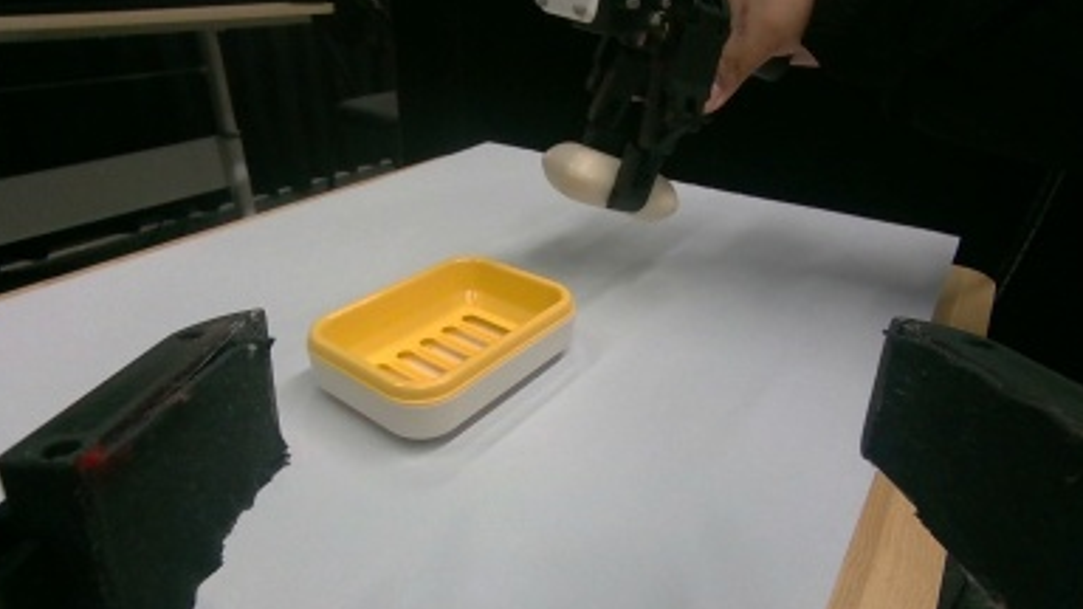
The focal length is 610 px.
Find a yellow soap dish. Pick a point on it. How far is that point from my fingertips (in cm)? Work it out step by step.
Where the fingertips would meet: at (568, 351), depth ≈ 11.2 cm
Yellow soap dish: at (424, 351), depth ≈ 33.6 cm
Forward = object depth - fingertip depth = 33.6 - 11.2 = 22.4 cm
Right of the fingertips ≈ -5.8 cm
Down from the fingertips ≈ 1.3 cm
Distance = √(forward² + right² + down²) = √(22.4² + (-5.8)² + 1.3²) = 23.2 cm
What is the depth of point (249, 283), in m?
0.433
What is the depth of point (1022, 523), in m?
0.067
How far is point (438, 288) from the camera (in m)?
0.369
